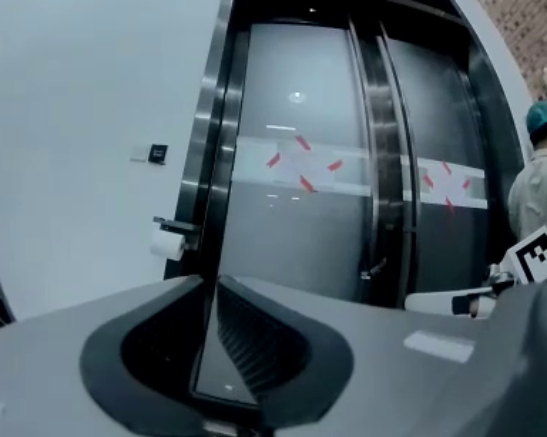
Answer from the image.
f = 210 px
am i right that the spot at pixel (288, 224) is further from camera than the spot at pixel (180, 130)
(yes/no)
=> Yes.
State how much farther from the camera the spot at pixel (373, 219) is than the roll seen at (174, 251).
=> Roughly 34.4 centimeters.
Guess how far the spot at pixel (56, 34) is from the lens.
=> Roughly 77.2 centimeters.
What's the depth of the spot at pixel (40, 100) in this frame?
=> Roughly 75.6 centimeters.
